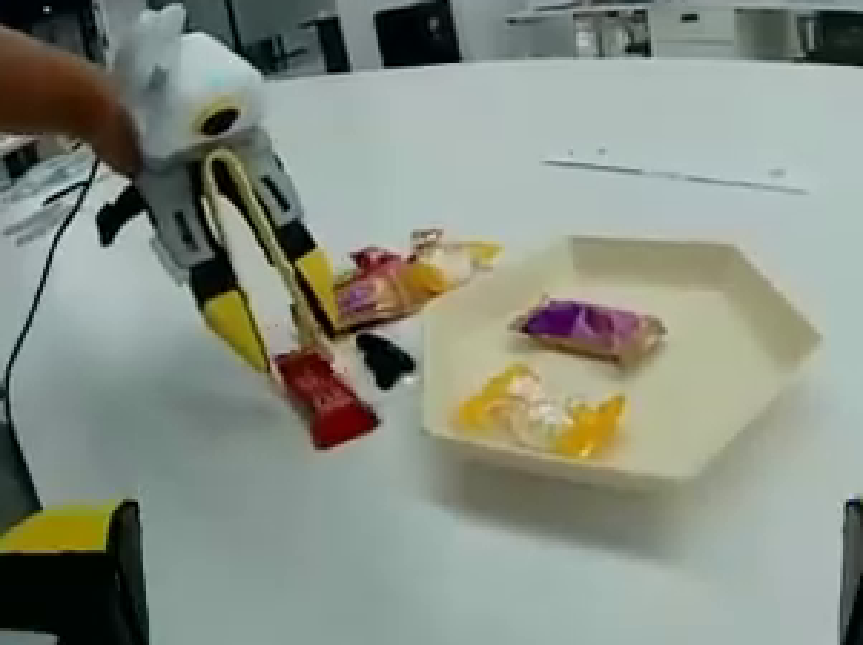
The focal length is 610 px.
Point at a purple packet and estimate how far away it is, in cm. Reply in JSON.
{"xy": [583, 328], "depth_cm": 33.3}
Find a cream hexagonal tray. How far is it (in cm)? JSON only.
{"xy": [738, 342], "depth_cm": 31.7}
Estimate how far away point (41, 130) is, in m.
0.320
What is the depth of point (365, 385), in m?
0.349
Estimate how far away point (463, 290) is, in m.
0.372
